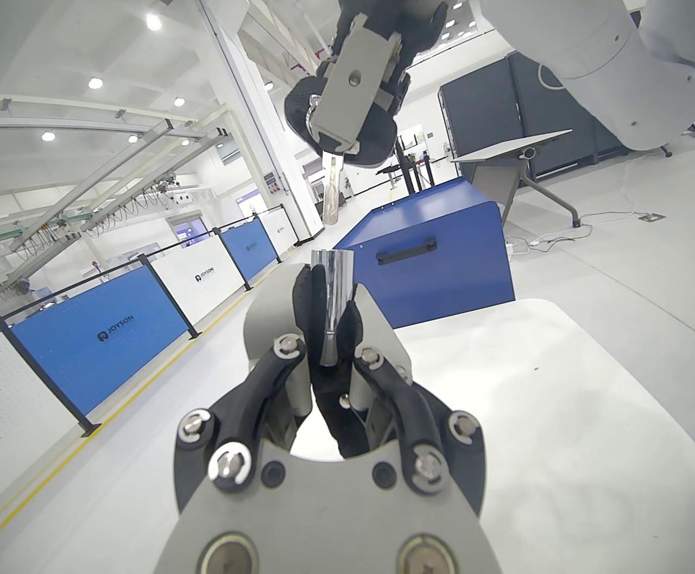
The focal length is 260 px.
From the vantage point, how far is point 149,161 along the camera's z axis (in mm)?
4974

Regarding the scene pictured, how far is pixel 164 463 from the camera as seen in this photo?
143.8cm

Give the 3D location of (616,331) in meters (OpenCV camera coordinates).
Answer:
(1.264, 0.174, 1.066)

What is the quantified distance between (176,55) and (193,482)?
6056 mm

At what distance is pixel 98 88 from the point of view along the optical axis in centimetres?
360.7

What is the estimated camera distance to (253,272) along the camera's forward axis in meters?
4.892

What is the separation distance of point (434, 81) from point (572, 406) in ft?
20.740

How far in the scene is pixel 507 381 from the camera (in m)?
0.389

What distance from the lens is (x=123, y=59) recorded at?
346.8 cm

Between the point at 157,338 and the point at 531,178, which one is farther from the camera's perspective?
the point at 531,178

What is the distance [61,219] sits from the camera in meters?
4.332

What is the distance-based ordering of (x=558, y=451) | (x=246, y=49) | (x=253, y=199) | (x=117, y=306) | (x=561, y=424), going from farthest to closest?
1. (x=253, y=199)
2. (x=246, y=49)
3. (x=117, y=306)
4. (x=561, y=424)
5. (x=558, y=451)

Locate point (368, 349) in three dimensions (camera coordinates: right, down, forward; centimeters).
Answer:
(1.2, 2.0, 9.0)

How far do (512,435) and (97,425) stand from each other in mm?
3205

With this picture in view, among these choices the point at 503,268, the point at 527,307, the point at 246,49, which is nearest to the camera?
the point at 527,307

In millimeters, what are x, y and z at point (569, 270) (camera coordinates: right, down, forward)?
(1517, -139, 1585)

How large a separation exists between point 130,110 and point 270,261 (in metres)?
3.481

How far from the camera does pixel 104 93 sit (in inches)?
146.96

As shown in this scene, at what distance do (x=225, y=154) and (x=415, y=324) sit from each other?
681.9cm

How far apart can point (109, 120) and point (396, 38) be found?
20.056 feet

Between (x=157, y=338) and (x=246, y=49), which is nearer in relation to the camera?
(x=157, y=338)

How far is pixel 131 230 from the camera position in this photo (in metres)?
4.959

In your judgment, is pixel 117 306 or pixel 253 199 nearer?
pixel 117 306
